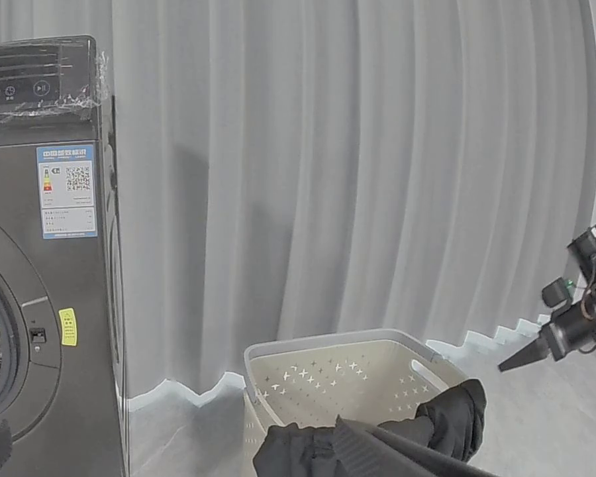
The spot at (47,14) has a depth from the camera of 57.5 cm.
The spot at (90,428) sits 41.0 cm from the camera.
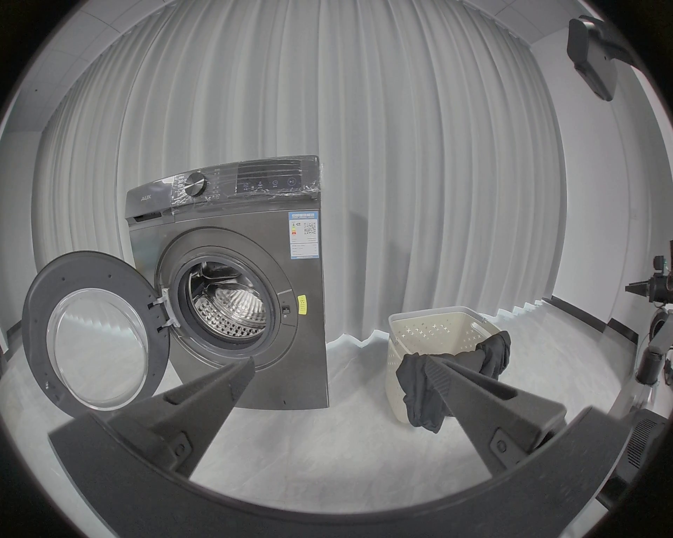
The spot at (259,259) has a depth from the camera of 43.1 cm.
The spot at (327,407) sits 60.3 cm from the camera.
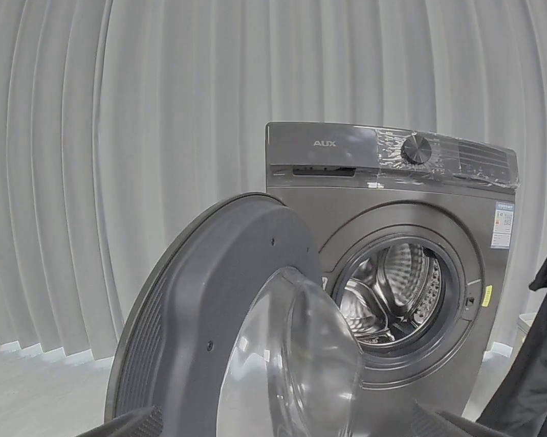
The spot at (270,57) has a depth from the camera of 91.8 cm.
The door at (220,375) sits 18.2 cm from the camera.
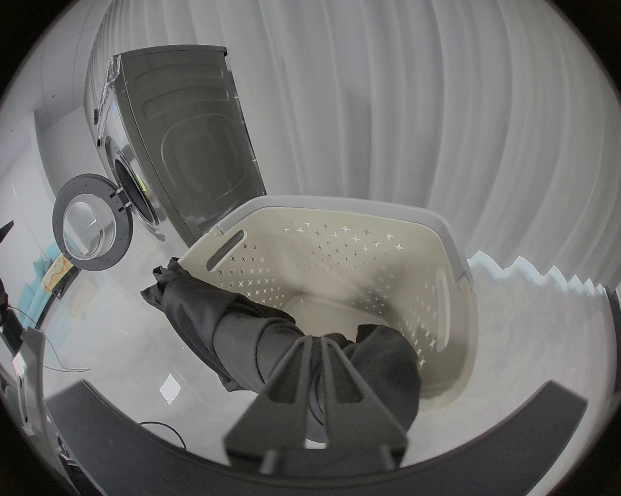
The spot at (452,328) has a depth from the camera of 12.8 cm.
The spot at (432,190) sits 42.0 cm from the camera.
